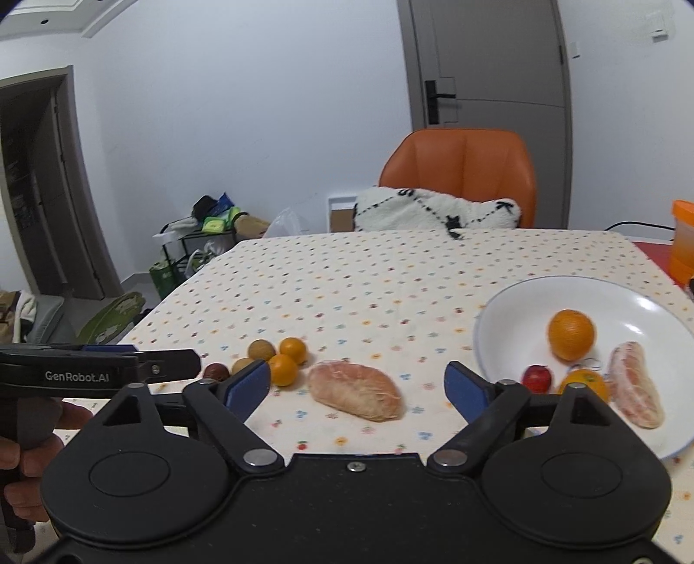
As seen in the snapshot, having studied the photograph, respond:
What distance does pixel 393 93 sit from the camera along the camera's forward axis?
1.447 m

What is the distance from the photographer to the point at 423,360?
258mm

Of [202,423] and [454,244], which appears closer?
[202,423]

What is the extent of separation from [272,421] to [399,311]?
0.169m

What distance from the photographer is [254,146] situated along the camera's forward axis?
1.691 m

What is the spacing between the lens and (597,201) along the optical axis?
1.186 m

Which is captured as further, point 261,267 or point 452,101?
point 452,101

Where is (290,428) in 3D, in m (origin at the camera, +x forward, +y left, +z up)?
(0.209, 0.046, -0.099)

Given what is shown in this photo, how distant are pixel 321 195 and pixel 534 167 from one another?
120.4cm

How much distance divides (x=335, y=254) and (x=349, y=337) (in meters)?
0.210

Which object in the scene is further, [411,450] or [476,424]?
[411,450]

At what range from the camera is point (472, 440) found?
0.063 meters

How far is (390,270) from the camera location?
1.339 feet

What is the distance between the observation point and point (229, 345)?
11.94 inches

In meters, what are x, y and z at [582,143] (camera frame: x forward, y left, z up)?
(1.225, -1.144, 0.727)

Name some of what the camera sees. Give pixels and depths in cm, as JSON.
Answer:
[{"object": "small red fruit", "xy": [537, 377], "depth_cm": 18.6}, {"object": "white bowl", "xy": [542, 299], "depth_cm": 26.0}]

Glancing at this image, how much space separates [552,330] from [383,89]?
1617 millimetres

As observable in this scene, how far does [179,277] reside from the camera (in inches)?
78.90
